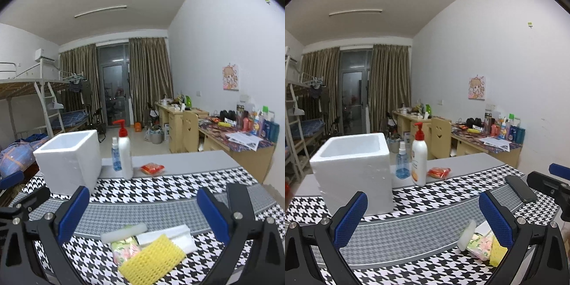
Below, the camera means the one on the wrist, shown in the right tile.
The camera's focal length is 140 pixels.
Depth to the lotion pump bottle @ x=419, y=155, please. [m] 0.385 metres.
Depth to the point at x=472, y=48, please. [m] 1.451 metres.
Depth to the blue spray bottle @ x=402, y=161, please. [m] 0.438 metres.
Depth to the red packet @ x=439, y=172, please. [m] 0.467 metres.
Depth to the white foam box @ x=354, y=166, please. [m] 0.226 metres.
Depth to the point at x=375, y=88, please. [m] 3.294 metres.
